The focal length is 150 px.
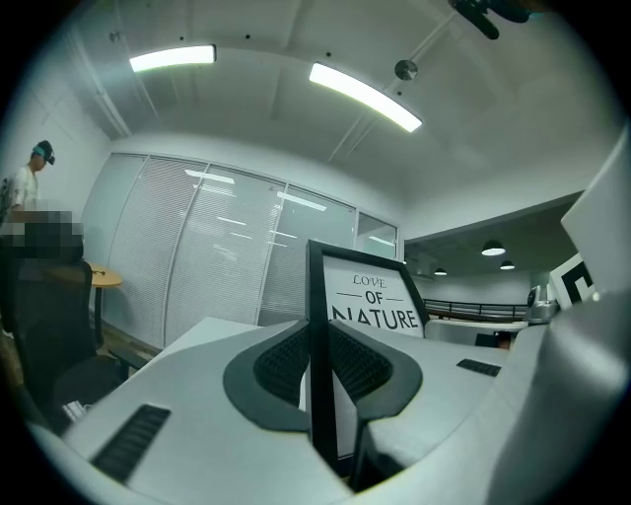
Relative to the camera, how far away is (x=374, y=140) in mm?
2068

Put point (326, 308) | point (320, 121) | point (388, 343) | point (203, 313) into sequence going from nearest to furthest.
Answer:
point (388, 343) → point (326, 308) → point (203, 313) → point (320, 121)

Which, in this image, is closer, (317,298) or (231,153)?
(317,298)

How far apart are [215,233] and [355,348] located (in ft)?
5.91

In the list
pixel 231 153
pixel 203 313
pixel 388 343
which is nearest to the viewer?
pixel 388 343

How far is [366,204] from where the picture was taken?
223.2cm

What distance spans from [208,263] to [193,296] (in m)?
0.39

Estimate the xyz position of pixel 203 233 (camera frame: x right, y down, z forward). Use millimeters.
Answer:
(-1227, -196, 1416)

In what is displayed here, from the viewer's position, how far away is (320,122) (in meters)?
1.94

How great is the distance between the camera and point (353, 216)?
6.965 feet

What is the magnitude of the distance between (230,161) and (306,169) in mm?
1031

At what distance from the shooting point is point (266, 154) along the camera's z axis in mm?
1777

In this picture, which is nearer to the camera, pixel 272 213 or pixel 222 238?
pixel 222 238

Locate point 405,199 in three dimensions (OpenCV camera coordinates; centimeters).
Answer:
(177.8, -100.3, 255.1)

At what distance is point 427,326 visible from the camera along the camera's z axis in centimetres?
11.8

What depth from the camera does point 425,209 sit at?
6.883 feet

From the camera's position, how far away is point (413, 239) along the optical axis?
2.27m

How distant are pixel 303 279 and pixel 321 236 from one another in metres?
0.60

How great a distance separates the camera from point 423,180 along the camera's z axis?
2179 mm

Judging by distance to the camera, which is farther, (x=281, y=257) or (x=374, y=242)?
(x=374, y=242)

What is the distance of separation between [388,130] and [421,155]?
2.506 feet

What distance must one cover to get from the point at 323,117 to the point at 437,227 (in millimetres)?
2426

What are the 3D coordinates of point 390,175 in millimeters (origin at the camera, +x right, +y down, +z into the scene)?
(1500, -1496, 2548)
